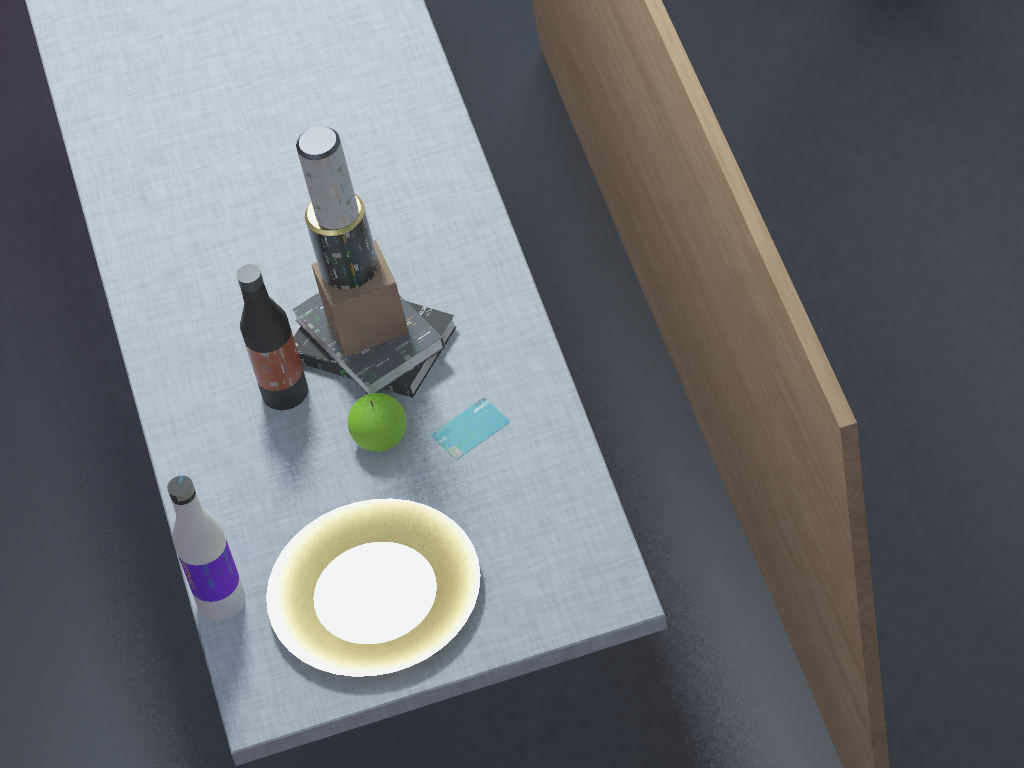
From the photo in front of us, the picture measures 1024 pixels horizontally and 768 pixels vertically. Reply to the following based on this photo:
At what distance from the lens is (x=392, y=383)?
411.6cm

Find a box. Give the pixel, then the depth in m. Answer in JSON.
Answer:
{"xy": [364, 310], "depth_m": 4.067}

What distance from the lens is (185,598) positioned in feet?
15.921

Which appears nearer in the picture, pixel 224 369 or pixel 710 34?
pixel 224 369

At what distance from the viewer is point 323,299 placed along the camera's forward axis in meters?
4.108

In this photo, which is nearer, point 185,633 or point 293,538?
point 293,538

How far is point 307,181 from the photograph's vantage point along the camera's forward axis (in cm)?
391.2

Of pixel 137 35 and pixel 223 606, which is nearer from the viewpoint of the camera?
pixel 223 606

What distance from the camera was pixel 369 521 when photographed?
3.993m

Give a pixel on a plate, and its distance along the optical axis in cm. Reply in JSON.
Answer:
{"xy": [373, 587], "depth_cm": 394.0}

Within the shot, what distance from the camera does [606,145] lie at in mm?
4986

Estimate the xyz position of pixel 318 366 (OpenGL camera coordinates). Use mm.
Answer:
(-246, 22, -4167)

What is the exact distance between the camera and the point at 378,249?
4.089 m

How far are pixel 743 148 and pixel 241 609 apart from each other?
161.8cm

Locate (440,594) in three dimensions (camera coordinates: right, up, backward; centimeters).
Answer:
(-8.5, -25.1, -391.7)

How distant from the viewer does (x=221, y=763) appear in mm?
4661

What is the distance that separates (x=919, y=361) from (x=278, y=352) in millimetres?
1263

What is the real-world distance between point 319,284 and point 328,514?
29.4 centimetres

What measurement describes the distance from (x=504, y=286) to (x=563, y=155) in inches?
44.12
